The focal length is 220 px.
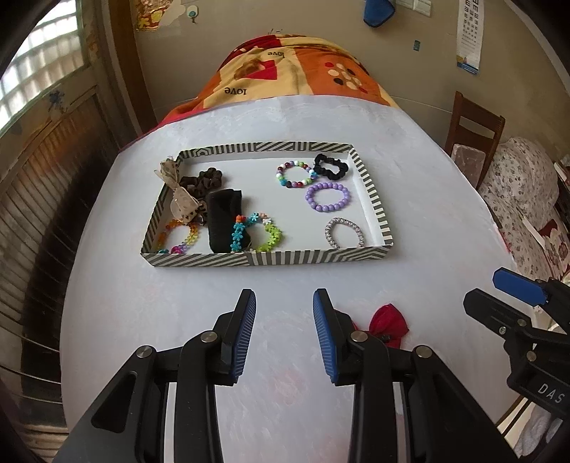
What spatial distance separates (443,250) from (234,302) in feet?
1.066

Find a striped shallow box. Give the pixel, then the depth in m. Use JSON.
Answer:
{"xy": [200, 259], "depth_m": 0.254}

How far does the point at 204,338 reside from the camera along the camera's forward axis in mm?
75

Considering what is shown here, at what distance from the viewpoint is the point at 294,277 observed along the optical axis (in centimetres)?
26.6

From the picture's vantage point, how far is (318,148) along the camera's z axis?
0.380 m

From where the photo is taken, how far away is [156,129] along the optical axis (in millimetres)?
403

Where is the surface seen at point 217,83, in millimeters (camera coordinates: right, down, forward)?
(-191, -440, 483)

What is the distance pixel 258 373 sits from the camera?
0.664ft

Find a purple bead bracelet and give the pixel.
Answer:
(327,197)

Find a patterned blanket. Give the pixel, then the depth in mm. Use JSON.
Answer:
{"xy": [296, 71], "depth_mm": 462}

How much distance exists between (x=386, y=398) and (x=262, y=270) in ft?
0.760

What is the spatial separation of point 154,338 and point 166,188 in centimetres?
23.1

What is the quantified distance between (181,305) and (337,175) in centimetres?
31.2

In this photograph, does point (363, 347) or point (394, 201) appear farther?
point (394, 201)

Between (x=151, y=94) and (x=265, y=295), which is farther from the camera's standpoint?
(x=151, y=94)

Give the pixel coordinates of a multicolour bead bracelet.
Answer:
(296, 173)

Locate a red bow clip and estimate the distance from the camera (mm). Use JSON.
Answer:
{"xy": [388, 324], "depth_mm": 217}

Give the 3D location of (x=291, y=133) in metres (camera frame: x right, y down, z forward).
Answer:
(0.014, -0.213, 0.404)

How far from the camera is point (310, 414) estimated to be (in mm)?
176

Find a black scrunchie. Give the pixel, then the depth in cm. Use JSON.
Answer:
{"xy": [330, 166], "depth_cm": 38.3}

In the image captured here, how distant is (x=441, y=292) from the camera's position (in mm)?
250

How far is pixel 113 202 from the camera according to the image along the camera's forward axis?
1.107 ft
